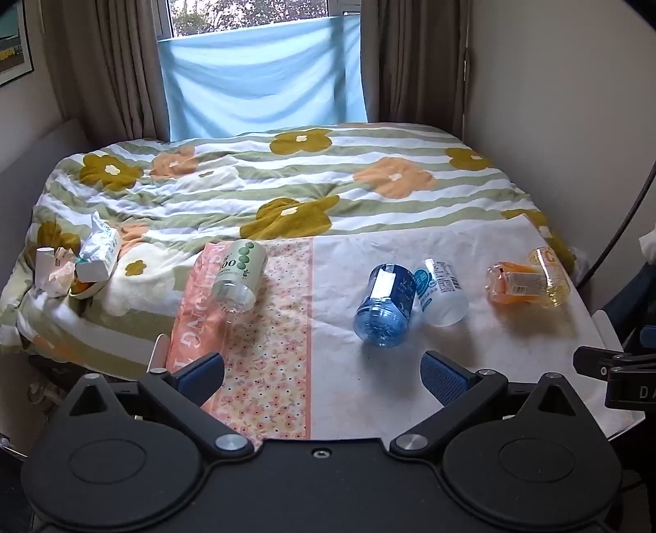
Straight-line distance, the surface at column 336, row 347 to the surface at column 188, row 119 in cm?
=> 167.8 centimetres
between the surface at column 420, row 149 and the surface at column 527, row 429 which is further from camera
=> the surface at column 420, row 149
Which has more distance from the camera: the surface at column 336, row 347 or the surface at column 188, row 119?
=> the surface at column 188, row 119
Find the distance between the surface at column 413, row 37 and the camera. Give it in cm.
=> 108.4 centimetres
